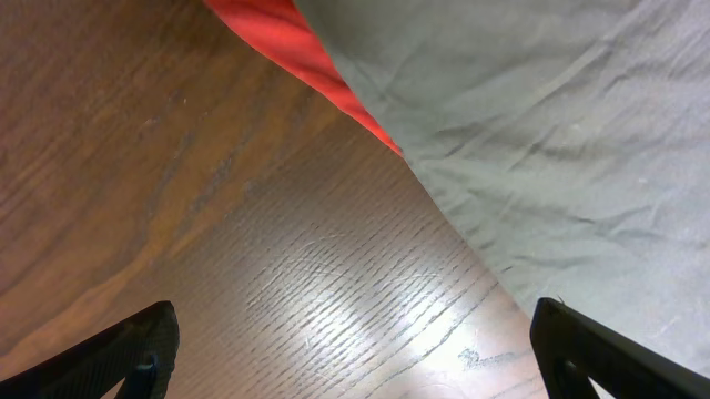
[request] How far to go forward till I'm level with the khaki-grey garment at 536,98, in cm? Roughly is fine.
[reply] It's 13 centimeters.
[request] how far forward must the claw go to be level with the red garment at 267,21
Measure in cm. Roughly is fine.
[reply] 13 centimeters or so.
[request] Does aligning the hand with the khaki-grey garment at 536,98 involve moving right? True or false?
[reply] true
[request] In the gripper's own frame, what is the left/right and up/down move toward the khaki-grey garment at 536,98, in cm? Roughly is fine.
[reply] It's 10 centimeters to the right and 4 centimeters up in the gripper's frame.
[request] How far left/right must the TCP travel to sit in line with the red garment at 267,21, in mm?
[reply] Something like 43 millimeters to the left.
